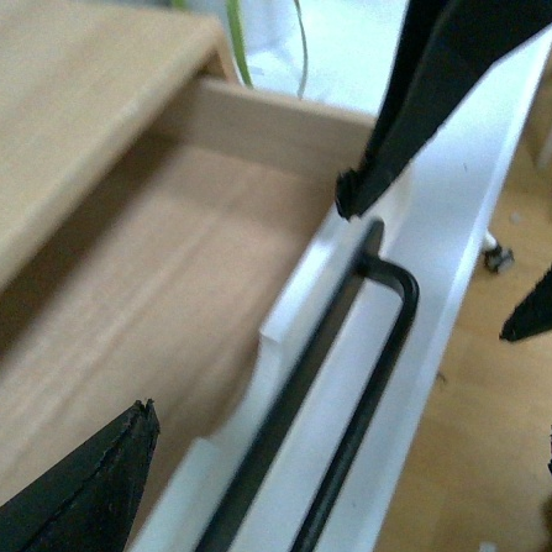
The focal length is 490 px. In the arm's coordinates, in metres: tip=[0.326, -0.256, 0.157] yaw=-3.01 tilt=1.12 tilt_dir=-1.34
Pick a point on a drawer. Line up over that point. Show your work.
Drawer: pixel (143, 303)
Spot straight below the gripper: (376, 520)
Error right in the image ≈ -0.121 m
Error up in the image ≈ 0.114 m
Image right, in the arm's axes = (cos(yaw), sin(yaw)) = (cos(-3.01), sin(-3.01)) = (-0.991, -0.131)
Image up, in the arm's axes = (-sin(yaw), cos(yaw)) = (0.131, -0.991)
Move = error right × image right + error up × image up = -0.121 × (-0.991, -0.131) + 0.114 × (0.131, -0.991) = (0.135, -0.097) m
Goal = tip + move = (0.326, -0.256) + (0.135, -0.097) = (0.461, -0.353) m
Distance to move = √(0.135² + (-0.097)²) = 0.166 m
Lined up before the move (within 0.02 m)? 0.166 ≥ 0.02, so no
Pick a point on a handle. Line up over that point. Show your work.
Handle: pixel (373, 268)
Spot straight below the gripper: (376, 520)
Error right in the image ≈ 0.008 m
Error up in the image ≈ 0.094 m
Image right, in the arm's axes = (cos(yaw), sin(yaw)) = (cos(-3.01), sin(-3.01)) = (-0.991, -0.131)
Image up, in the arm's axes = (-sin(yaw), cos(yaw)) = (0.131, -0.991)
Move = error right × image right + error up × image up = 0.008 × (-0.991, -0.131) + 0.094 × (0.131, -0.991) = (0.004, -0.094) m
Goal = tip + move = (0.326, -0.256) + (0.004, -0.094) = (0.330, -0.350) m
Distance to move = √(0.004² + (-0.094)²) = 0.094 m
Lined up before the move (within 0.02 m)? 0.094 ≥ 0.02, so no
